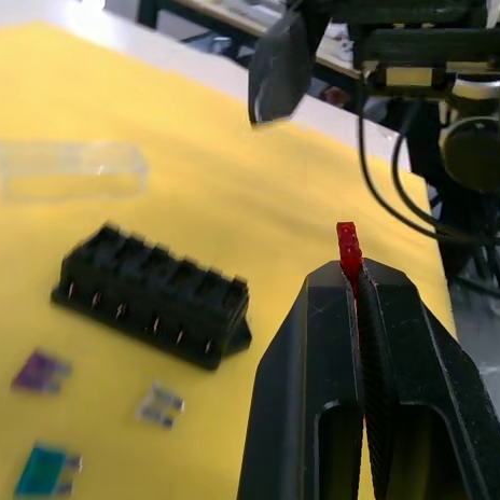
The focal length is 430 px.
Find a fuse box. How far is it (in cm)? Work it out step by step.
Pixel: (154, 294)
Edges: (64, 258), (251, 335)
Apparent span = √((251 − 64)² + (335 − 258)²) = 202 px
Real span ≈ 10.8 cm
Depth = focal length × real span ÷ apparent span = 430 × 10.8 ÷ 202 = 23.0 cm
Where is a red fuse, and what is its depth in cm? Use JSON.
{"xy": [347, 249], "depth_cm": 9.5}
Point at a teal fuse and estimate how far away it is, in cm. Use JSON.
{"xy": [47, 470], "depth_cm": 16.4}
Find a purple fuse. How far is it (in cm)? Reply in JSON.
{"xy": [41, 371], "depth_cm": 19.5}
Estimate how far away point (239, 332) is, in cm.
24.7
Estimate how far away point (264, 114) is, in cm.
14.4
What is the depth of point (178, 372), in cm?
22.4
